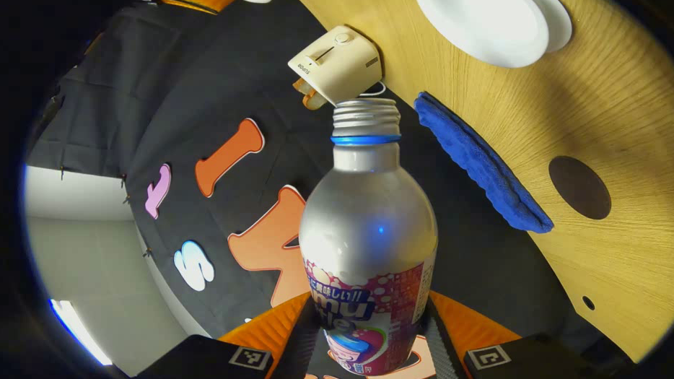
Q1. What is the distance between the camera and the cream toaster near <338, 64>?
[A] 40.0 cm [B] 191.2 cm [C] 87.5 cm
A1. A

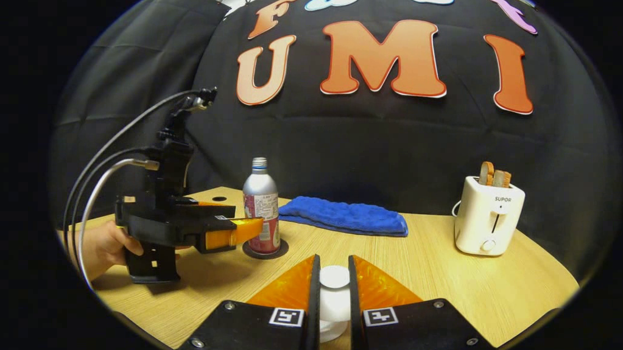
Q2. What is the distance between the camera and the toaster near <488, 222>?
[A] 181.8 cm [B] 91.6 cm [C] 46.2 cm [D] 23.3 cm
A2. D

